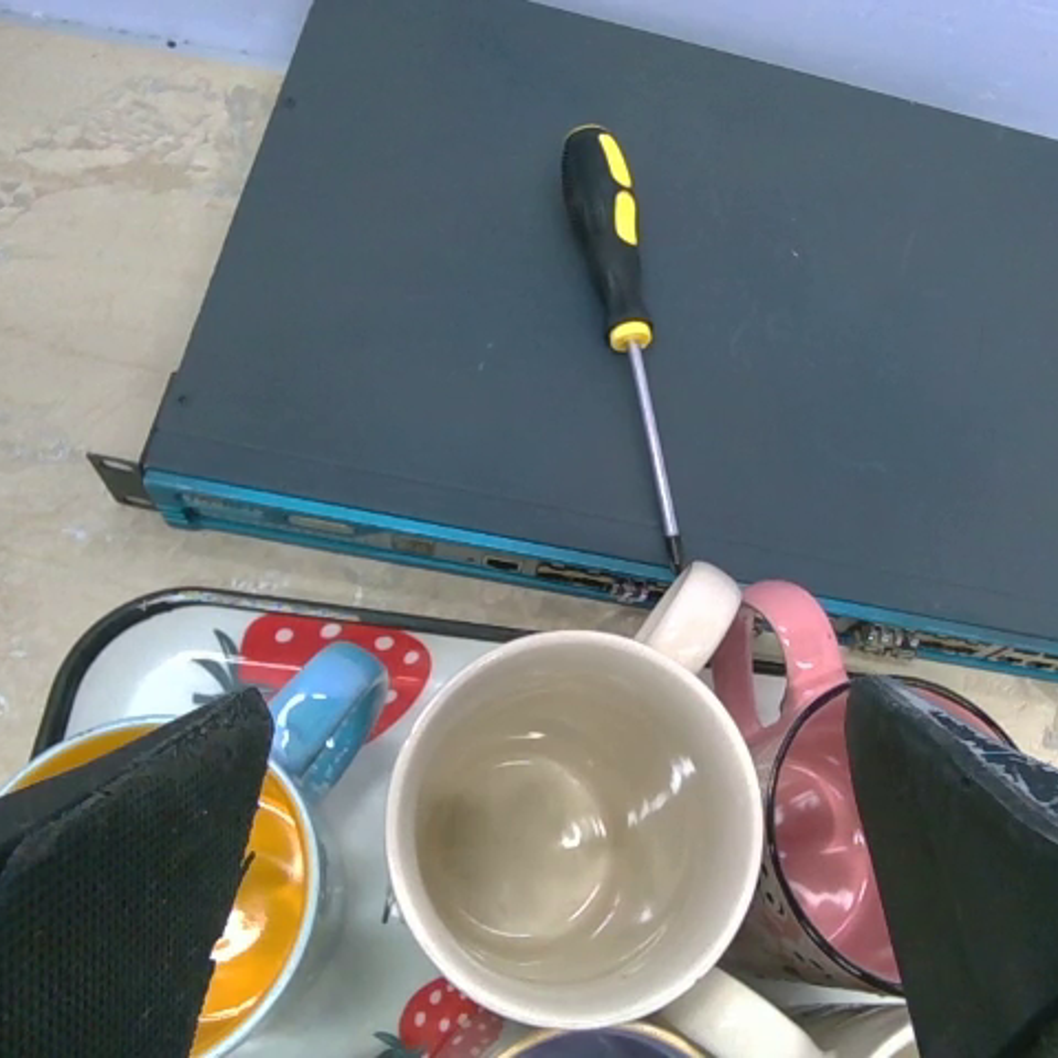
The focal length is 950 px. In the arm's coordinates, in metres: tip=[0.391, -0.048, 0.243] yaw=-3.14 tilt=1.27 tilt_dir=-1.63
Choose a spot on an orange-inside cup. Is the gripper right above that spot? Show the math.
Orange-inside cup: pixel (265, 926)
Spot straight below the gripper: (473, 857)
Error right in the picture ~ -0.055 m
Error up in the picture ~ -0.029 m
Picture right, in the arm's axes = (cos(yaw), sin(yaw)) = (cos(-3.14), sin(-3.14)) = (-1.000, -0.002)
Picture up, in the arm's axes = (-sin(yaw), cos(yaw)) = (0.002, -1.000)
Move = error right * picture right + error up * picture up = -0.055 * (-1.000, -0.002) + (-0.029) * (0.002, -1.000) = (0.055, 0.029) m
New position = tip + move = (0.391, -0.048) + (0.055, 0.029) = (0.446, -0.019) m
Distance to move = sqrt(0.055**2 + 0.029**2) = 0.062 m
Lined up (within 0.02 m)? 0.062 >= 0.02, so no
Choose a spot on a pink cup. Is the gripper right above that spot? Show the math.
Pink cup: pixel (816, 942)
Spot straight below the gripper: (473, 857)
Error right in the picture ~ 0.082 m
Error up in the picture ~ -0.031 m
Picture right, in the arm's axes = (cos(yaw), sin(yaw)) = (cos(-3.14), sin(-3.14)) = (-1.000, -0.002)
Picture up, in the arm's axes = (-sin(yaw), cos(yaw)) = (0.002, -1.000)
Move = error right * picture right + error up * picture up = 0.082 * (-1.000, -0.002) + (-0.031) * (0.002, -1.000) = (-0.082, 0.031) m
New position = tip + move = (0.391, -0.048) + (-0.082, 0.031) = (0.309, -0.017) m
Distance to move = sqrt((-0.082)**2 + 0.031**2) = 0.088 m
Lined up (within 0.02 m)? 0.088 >= 0.02, so no
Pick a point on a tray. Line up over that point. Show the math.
Tray: pixel (192, 640)
Spot straight below the gripper: (473, 857)
Error right in the picture ~ -0.109 m
Error up in the picture ~ 0.075 m
Picture right, in the arm's axes = (cos(yaw), sin(yaw)) = (cos(-3.14), sin(-3.14)) = (-1.000, -0.002)
Picture up, in the arm's axes = (-sin(yaw), cos(yaw)) = (0.002, -1.000)
Move = error right * picture right + error up * picture up = -0.109 * (-1.000, -0.002) + 0.075 * (0.002, -1.000) = (0.109, -0.075) m
New position = tip + move = (0.391, -0.048) + (0.109, -0.075) = (0.500, -0.123) m
Distance to move = sqrt(0.109**2 + (-0.075)**2) = 0.132 m
Already lined up (within 0.02 m)? 0.132 >= 0.02, so no
